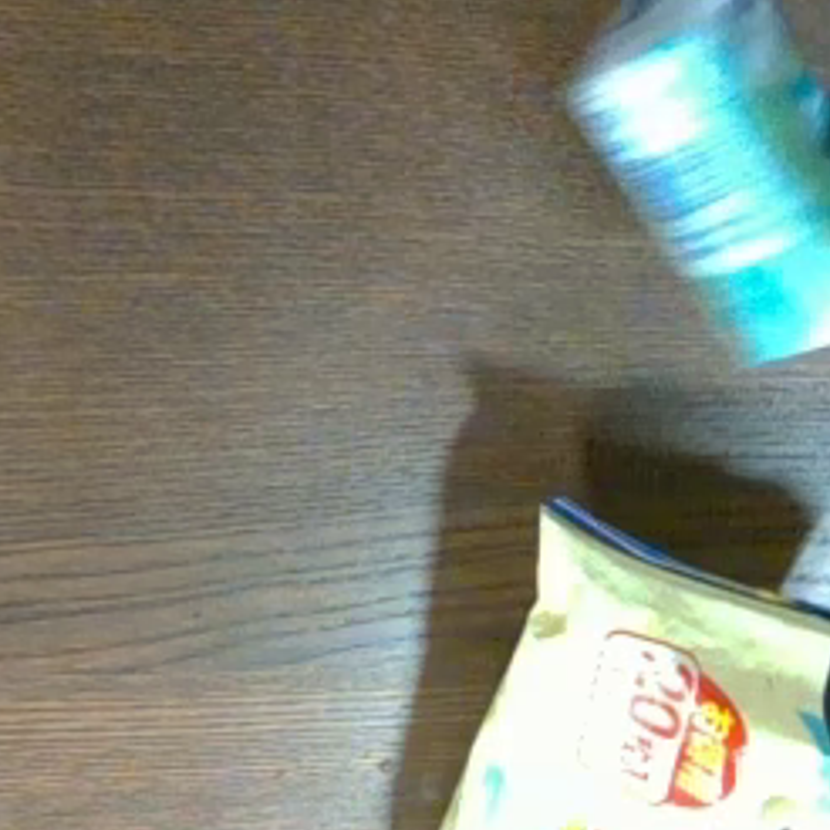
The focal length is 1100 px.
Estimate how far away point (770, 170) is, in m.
0.216
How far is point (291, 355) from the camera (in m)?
0.252
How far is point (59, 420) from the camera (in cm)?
24.6
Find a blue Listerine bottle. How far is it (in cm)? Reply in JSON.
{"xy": [696, 102], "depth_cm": 21.3}
